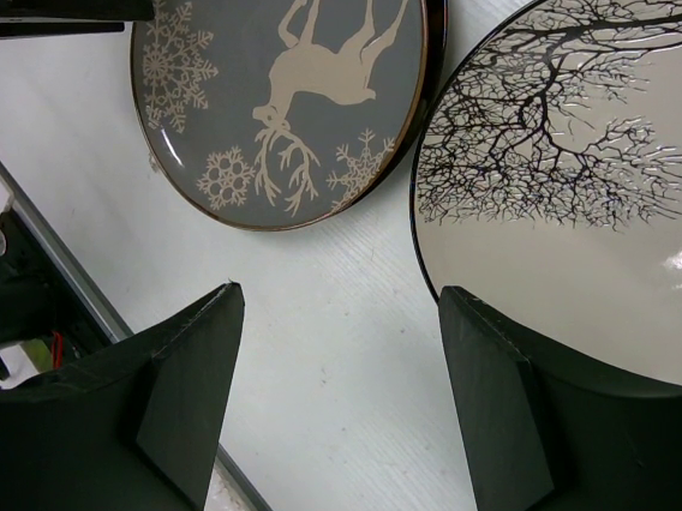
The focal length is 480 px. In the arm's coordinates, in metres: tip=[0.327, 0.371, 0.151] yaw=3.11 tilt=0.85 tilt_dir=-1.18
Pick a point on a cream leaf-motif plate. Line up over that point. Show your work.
Cream leaf-motif plate: at (568, 199)
Spot straight below the gripper: (443, 243)
Offset right in the picture ≈ 0.063 m
Offset up in the picture ≈ 0.025 m
Picture right, in the arm's axes = (cos(yaw), sin(yaw)) = (cos(3.11), sin(3.11)) = (-1.000, 0.032)
Picture up, in the arm's axes = (-sin(yaw), cos(yaw)) = (-0.032, -1.000)
Move = offset right · picture right + offset up · picture up = 0.063 · (-1.000, 0.032) + 0.025 · (-0.032, -1.000) = (-0.064, -0.023) m
Target = tip + move = (0.327, 0.371) + (-0.064, -0.023) = (0.263, 0.348) m
Length of the move = √((-0.064)² + (-0.023)²) = 0.068 m
Lined up before the move (within 0.02 m)? 0.068 ≥ 0.02, so no
